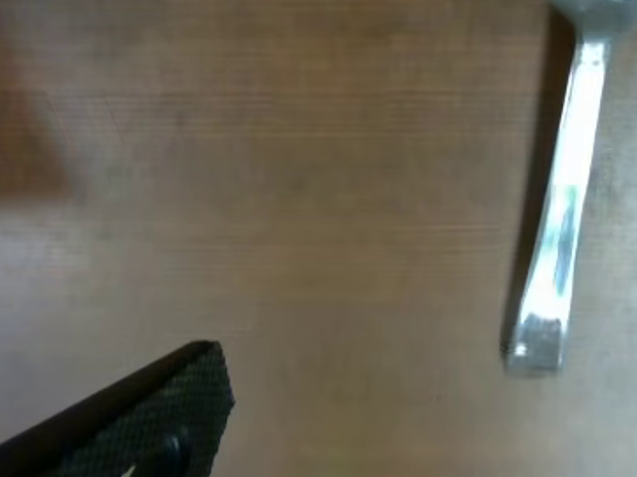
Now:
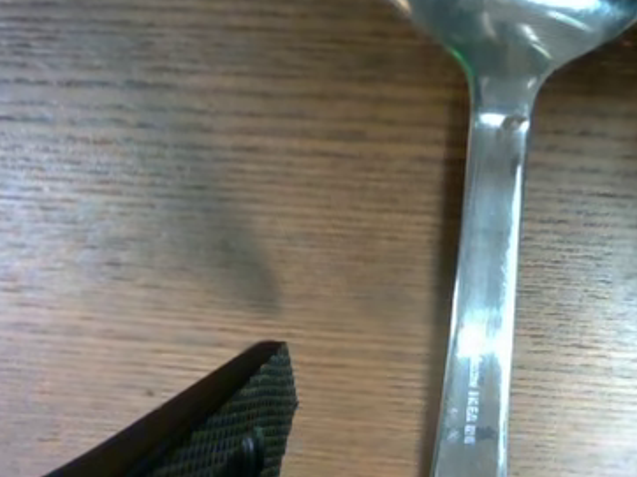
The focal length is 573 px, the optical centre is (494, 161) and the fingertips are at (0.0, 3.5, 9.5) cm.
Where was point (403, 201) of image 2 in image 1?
[510, 122]
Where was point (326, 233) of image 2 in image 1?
[453, 149]
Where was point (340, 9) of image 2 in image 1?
out of view
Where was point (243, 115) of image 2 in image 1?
[409, 71]
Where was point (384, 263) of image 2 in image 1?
[493, 168]
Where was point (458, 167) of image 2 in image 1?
[551, 97]
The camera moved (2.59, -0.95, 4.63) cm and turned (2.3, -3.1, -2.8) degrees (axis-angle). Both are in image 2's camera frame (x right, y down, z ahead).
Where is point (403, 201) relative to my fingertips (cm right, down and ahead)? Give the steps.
Match in image 1: (510, 122)
Lens distortion: small
Corrected for the turn = (510, 122) rotated by (-2.3, 3.1, 2.8) degrees = (542, 147)
Disparity in x = 542 - 403 = 139 px
Pixels from centre = 542 - 494 = 48 px
Depth = (focal length * move right - pixels from centre * move ahead) / disparity = (573 * 2.59 - 48 * 4.63) / 139 = (1484.07 - 222.24) / 139 = 1261.83 / 139 = 9.1 cm
Right of the camera = (x - centre x) * depth / focal length = (403 - 494) * 9.1 / 573 = -1.4 cm
Down from the camera = (y - centre y) * depth / focal length = (201 - 161) * 9.1 / 573 = 0.6 cm
Offset = (right, down, depth) - fingertips = (-1.4, 0.6, 9.1) - (0.0, 3.5, 9.5) = (-1.4, -2.9, -0.4) cm
Would the fingertips close on that exact spot? no
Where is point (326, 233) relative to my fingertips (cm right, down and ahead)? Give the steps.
Match in image 1: (453, 149)
Lens distortion: small
Corrected for the turn = (453, 149) rotated by (-2.3, 3.1, 2.8) degrees = (484, 171)
Disparity in x = 484 - 326 = 158 px
Pixels from centre = 484 - 494 = -10 px
Depth = (focal length * move right - pixels from centre * move ahead) / disparity = (573 * 2.59 - (-10) * 4.63) / 158 = (1484.07 - (-46.3)) / 158 = 1530.37 / 158 = 9.7 cm
Right of the camera = (x - centre x) * depth / focal length = (326 - 494) * 9.7 / 573 = -2.8 cm
Down from the camera = (y - centre y) * depth / focal length = (233 - 161) * 9.7 / 573 = 1.2 cm
Offset = (right, down, depth) - fingertips = (-2.8, 1.2, 9.7) - (0.0, 3.5, 9.5) = (-2.8, -2.3, 0.2) cm
Would the fingertips close on that exact spot? no
